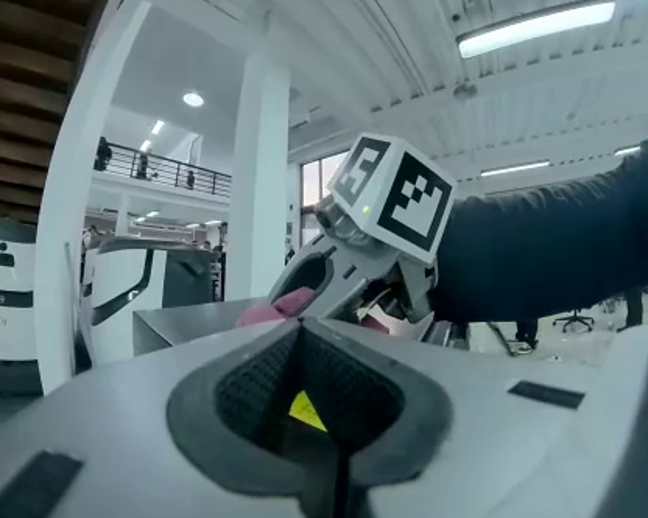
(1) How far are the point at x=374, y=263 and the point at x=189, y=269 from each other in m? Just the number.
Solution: 1.38
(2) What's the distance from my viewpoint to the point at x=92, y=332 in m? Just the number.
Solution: 0.92
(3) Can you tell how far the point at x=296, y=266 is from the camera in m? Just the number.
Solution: 0.22
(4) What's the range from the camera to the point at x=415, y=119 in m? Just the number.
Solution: 2.24
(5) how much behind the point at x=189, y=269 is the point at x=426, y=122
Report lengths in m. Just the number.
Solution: 1.34
